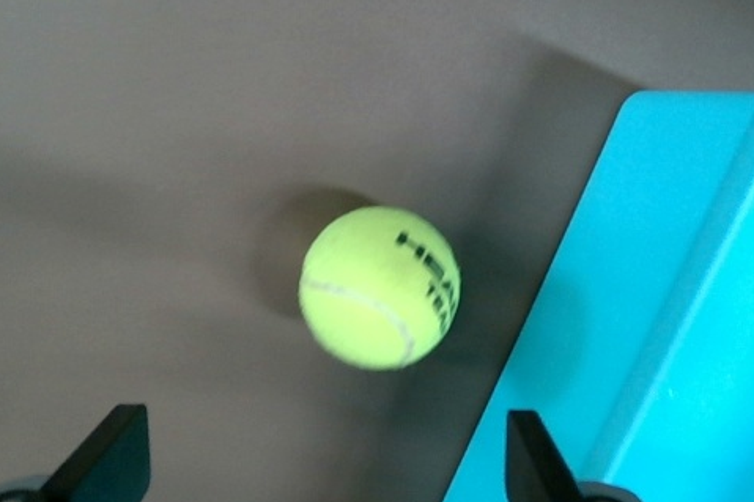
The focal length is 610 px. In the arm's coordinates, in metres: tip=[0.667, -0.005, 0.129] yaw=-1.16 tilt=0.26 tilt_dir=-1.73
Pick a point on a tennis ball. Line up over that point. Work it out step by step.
Tennis ball: pixel (380, 287)
Going straight down, the gripper lands at: (296, 298)
Error right in the image ~ 0.029 m
Error up in the image ~ 0.010 m
Image right, in the arm's axes = (cos(yaw), sin(yaw)) = (cos(-1.16), sin(-1.16)) = (0.399, -0.917)
Image up, in the arm's axes = (-sin(yaw), cos(yaw)) = (0.917, 0.399)
Move = error right * image right + error up * image up = 0.029 * (0.399, -0.917) + 0.010 * (0.917, 0.399) = (0.021, -0.023) m
New position = tip + move = (0.667, -0.005) + (0.021, -0.023) = (0.688, -0.028) m
Distance to move = sqrt(0.021**2 + (-0.023)**2) = 0.031 m
Lined up already (within 0.02 m)? 0.031 >= 0.02, so no
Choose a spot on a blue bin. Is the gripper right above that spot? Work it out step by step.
Blue bin: pixel (713, 342)
Going straight down, the gripper lands at: (296, 298)
Error right in the image ~ 0.251 m
Error up in the image ~ -0.077 m
Image right, in the arm's axes = (cos(yaw), sin(yaw)) = (cos(-1.16), sin(-1.16)) = (0.399, -0.917)
Image up, in the arm's axes = (-sin(yaw), cos(yaw)) = (0.917, 0.399)
Move = error right * image right + error up * image up = 0.251 * (0.399, -0.917) + (-0.077) * (0.917, 0.399) = (0.030, -0.261) m
New position = tip + move = (0.667, -0.005) + (0.030, -0.261) = (0.697, -0.266) m
Distance to move = sqrt(0.030**2 + (-0.261)**2) = 0.263 m
Lined up (within 0.02 m)? 0.263 >= 0.02, so no
